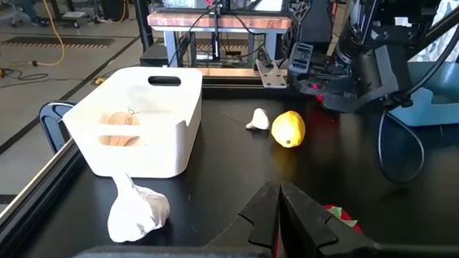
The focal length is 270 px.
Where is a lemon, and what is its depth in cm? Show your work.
Pixel: (288, 131)
Edge pixels: (277, 117), (301, 141)
Apparent span = √((301 − 277)² + (141 − 117)²) = 34 px
Real span ≈ 5.2 cm
Depth = focal length × real span / apparent span = 270 × 5.2 / 34 = 41.3 cm
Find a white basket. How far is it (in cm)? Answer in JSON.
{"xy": [165, 105], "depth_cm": 47.2}
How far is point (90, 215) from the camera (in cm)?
29.0
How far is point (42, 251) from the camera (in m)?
0.253
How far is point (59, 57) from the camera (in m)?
3.364
